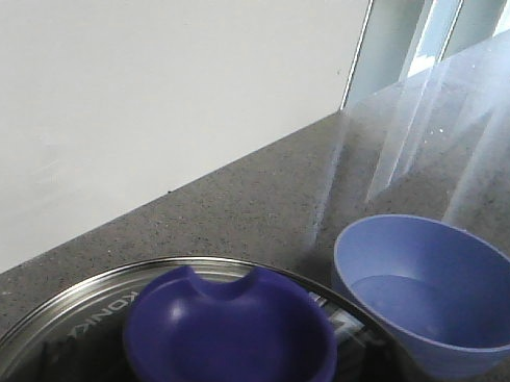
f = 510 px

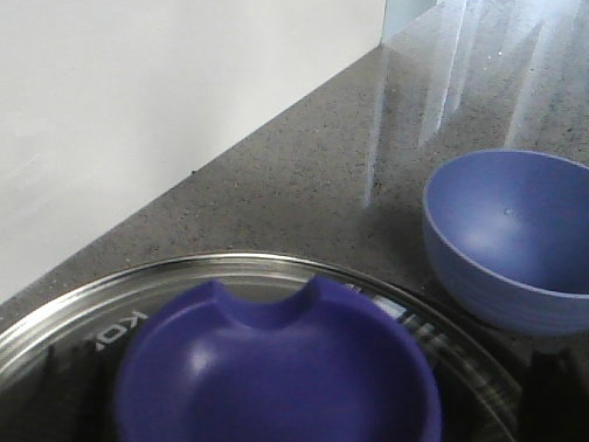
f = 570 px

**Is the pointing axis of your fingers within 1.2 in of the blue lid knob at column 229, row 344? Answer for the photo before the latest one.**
Yep

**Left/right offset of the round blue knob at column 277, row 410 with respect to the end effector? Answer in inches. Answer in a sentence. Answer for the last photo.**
My estimate is 0.3 in to the left.

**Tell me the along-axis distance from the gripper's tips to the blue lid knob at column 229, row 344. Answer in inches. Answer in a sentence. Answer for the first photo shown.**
It's 1.4 in.

